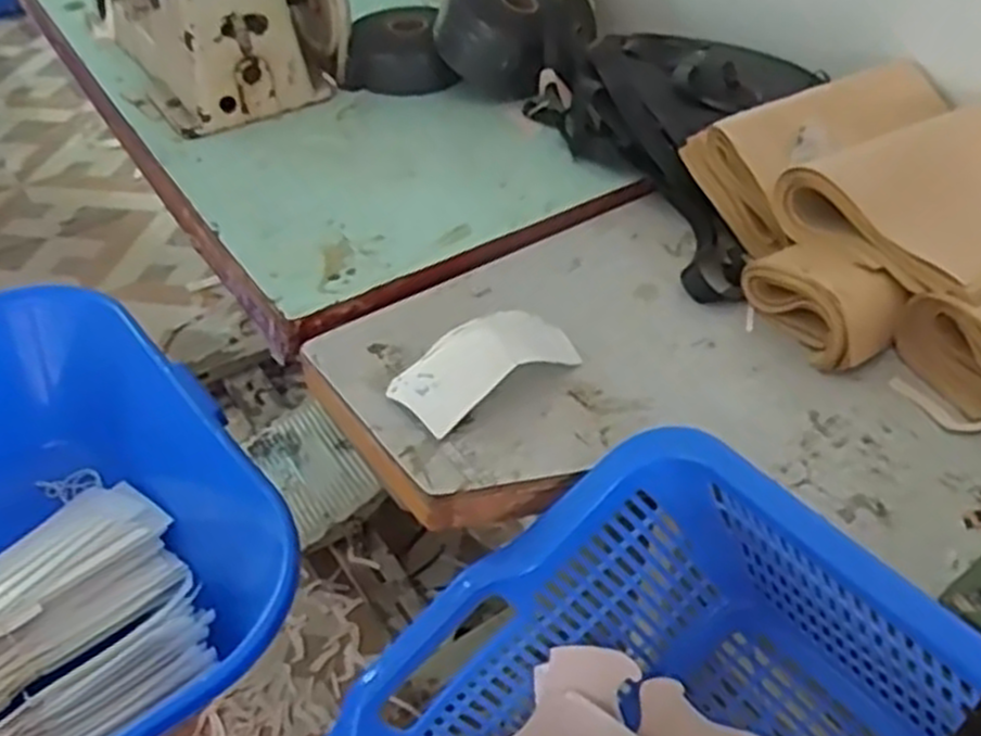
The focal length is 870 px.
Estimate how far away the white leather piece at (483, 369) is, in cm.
58.5
